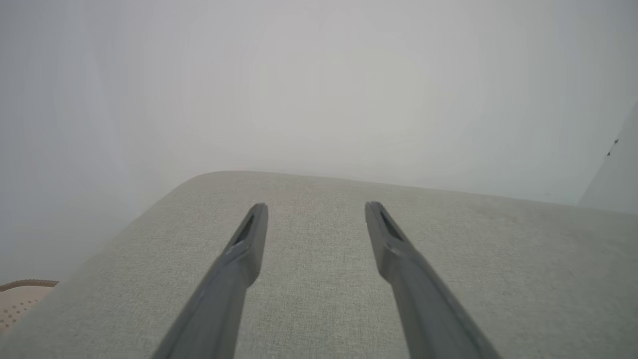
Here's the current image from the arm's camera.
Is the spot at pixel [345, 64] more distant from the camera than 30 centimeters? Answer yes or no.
Yes

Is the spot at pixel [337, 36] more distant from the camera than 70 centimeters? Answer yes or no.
No

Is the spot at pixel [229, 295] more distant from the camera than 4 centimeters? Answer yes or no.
Yes

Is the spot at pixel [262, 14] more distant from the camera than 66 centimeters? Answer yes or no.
No

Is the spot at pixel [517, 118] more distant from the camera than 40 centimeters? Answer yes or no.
Yes

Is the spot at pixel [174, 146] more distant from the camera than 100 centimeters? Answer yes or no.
No

